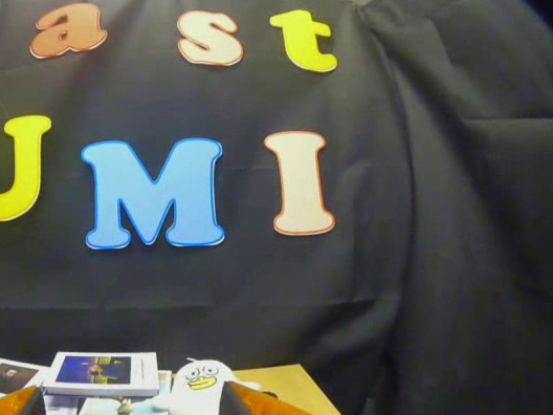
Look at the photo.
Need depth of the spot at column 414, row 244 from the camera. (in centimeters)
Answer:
Around 95.6 cm
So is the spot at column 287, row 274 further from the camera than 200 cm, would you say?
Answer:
No
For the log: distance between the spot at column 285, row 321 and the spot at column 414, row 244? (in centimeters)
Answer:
Around 45.3 cm
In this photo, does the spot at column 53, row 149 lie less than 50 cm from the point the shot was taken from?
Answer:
No
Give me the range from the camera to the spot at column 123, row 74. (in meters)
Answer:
Around 0.797 m
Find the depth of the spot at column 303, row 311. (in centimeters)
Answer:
Around 91.1 cm
